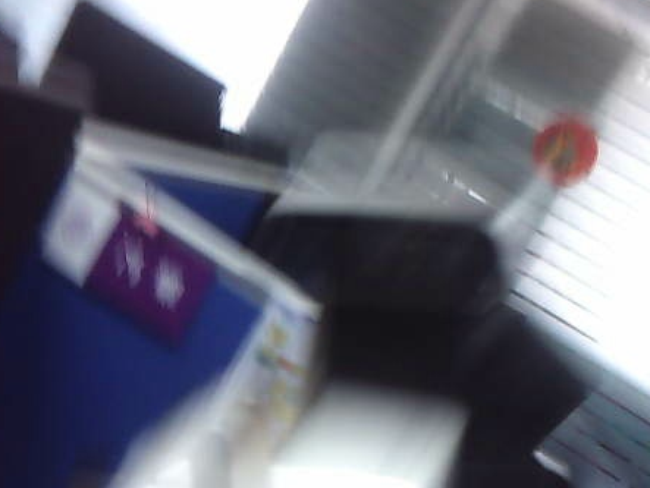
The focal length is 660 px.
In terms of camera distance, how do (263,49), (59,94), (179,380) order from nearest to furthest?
1. (59,94)
2. (179,380)
3. (263,49)

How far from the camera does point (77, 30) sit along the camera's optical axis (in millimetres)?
1174

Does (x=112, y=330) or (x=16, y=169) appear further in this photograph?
(x=112, y=330)

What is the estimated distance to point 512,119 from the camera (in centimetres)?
175.0

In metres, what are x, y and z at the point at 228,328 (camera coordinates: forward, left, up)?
(0.683, 0.097, -0.086)

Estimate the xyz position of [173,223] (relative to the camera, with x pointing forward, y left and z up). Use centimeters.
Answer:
(69.9, 15.2, 2.0)

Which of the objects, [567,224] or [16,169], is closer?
[16,169]

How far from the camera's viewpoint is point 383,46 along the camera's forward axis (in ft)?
6.088

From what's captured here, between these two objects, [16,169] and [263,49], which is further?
[263,49]

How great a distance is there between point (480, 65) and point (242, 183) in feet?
3.075

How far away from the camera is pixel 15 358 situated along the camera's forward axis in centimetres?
75.4

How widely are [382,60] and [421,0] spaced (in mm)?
189

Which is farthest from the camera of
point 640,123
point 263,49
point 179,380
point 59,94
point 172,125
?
point 263,49

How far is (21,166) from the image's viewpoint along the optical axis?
450 mm

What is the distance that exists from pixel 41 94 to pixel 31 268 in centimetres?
35.9

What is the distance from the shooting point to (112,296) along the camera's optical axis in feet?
2.356

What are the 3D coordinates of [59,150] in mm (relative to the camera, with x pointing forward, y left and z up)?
(473, 177, 62)

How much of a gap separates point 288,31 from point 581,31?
81.3cm

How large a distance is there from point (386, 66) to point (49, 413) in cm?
137.5

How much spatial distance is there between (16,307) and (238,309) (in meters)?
0.251

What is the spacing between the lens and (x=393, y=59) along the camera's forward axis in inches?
72.75

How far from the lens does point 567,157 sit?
163.5 cm

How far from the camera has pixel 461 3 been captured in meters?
1.794
